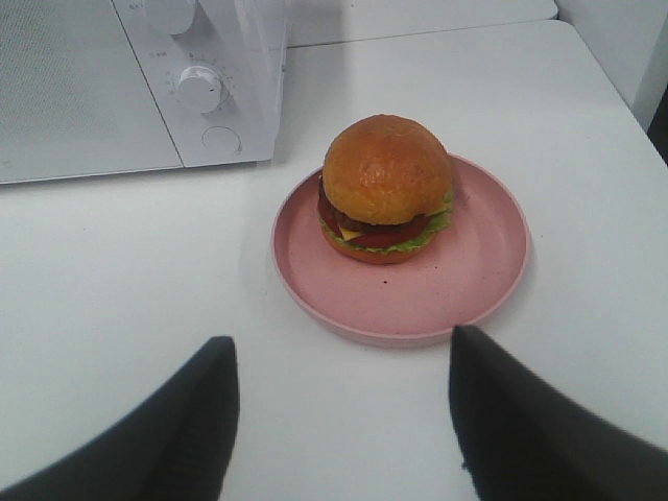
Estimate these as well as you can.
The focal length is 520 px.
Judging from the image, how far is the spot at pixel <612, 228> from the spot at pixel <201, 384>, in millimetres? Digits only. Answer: 436
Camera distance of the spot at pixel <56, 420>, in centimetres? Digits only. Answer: 38.3
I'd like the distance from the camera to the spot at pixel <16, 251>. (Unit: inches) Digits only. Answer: 19.6
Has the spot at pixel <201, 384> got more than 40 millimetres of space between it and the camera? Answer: yep
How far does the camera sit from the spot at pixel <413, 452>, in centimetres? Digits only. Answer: 34.1
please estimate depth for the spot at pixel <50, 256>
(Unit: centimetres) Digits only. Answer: 49.1
